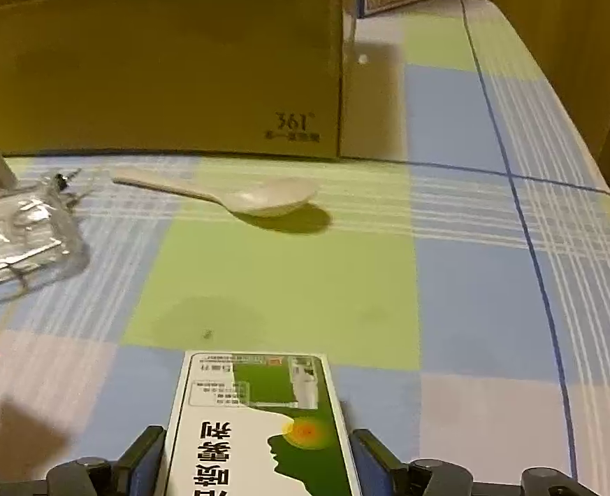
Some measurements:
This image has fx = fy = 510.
Tell me the distance between the surface at (248, 50) and the surface at (480, 103). Don't use digits.

Two hundred twenty-six millimetres.

What distance is the surface at (480, 103) from the camera at? Don't use digits.

Four hundred thirty-two millimetres.

For this photo, is the surface at (53, 115) or the surface at (43, 266) closer to the camera?

The surface at (43, 266).

Under 300 millimetres from the camera, the surface at (482, 463)?

Yes.

How far away from the viewer does the surface at (248, 50) sit? Don't use digits.

Three hundred seven millimetres.

How far does the surface at (520, 199) lie from the point of view of this shot? Don't use digits.

Three hundred thirty-eight millimetres.

Report the depth value at the surface at (550, 187). Don't use digits.

Three hundred fifty millimetres.

What is the direct line distance between the surface at (43, 266) and the surface at (550, 187)? Don't use digits.

Three hundred forty-six millimetres.

